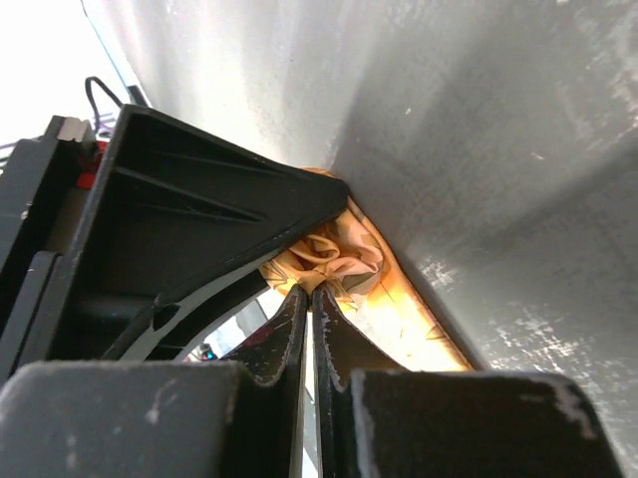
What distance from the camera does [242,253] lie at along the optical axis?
124mm

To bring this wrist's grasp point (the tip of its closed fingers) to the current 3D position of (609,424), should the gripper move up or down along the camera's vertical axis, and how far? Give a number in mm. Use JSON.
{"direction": "down", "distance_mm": 24}

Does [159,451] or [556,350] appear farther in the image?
[556,350]

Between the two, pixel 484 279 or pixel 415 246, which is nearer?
pixel 484 279

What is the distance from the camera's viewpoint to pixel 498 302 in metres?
0.109

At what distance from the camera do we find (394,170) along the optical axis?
0.125 m

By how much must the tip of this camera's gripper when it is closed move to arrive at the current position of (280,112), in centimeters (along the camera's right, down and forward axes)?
(-1.4, -7.9, 2.6)

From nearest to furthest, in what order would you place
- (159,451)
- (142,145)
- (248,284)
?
(159,451)
(142,145)
(248,284)

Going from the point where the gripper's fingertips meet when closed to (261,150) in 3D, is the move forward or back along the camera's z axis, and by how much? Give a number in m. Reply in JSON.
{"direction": "forward", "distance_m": 0.063}

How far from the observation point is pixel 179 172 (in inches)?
5.18

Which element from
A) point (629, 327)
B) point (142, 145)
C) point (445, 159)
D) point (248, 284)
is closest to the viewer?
point (629, 327)

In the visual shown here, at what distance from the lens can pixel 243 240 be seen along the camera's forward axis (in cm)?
12.7

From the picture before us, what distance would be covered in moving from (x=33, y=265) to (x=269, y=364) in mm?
67

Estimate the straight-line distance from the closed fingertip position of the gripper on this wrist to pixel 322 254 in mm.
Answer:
16

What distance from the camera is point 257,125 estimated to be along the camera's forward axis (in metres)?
0.203

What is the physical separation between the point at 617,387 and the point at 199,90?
26.3 cm

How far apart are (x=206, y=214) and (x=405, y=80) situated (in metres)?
0.073

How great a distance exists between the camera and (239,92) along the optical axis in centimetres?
20.4

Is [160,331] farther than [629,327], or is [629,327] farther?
[160,331]

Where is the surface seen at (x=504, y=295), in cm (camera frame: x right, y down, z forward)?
(5.1, 1.5, 10.7)

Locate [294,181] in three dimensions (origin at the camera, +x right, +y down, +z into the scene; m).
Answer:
(-0.009, -0.022, 0.143)

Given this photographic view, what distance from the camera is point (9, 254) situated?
0.098m

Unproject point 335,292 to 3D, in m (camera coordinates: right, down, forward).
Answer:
(0.006, 0.019, 0.148)

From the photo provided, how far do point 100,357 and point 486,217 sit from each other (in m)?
0.107

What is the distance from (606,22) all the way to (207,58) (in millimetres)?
209

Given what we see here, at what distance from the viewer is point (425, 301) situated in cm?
13.9

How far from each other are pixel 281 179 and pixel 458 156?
64mm
